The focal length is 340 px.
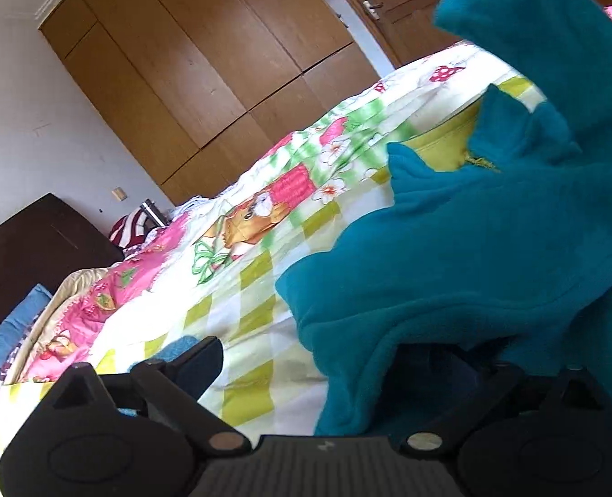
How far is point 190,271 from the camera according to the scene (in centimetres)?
58.2

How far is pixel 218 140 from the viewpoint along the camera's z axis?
2.119m

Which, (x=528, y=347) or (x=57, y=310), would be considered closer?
(x=528, y=347)

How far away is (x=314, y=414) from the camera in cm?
19.6

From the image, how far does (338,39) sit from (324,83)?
0.320 m

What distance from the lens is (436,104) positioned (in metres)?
0.452

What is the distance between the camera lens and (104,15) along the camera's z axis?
5.334 ft

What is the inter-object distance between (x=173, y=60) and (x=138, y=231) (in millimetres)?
1228

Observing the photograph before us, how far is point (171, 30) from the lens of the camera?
68.87 inches

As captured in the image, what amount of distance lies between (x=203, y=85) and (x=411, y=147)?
2034mm

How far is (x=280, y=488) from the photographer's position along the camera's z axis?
0.046 metres

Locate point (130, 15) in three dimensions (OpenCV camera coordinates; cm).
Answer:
(-122.0, -160.2, 166.0)

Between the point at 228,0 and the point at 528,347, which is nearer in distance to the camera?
the point at 528,347

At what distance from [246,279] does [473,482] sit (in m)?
0.418

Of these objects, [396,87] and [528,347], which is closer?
[528,347]

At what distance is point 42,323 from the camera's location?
685 mm

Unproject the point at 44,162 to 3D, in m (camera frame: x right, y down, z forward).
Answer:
(-1.366, -0.461, 1.322)
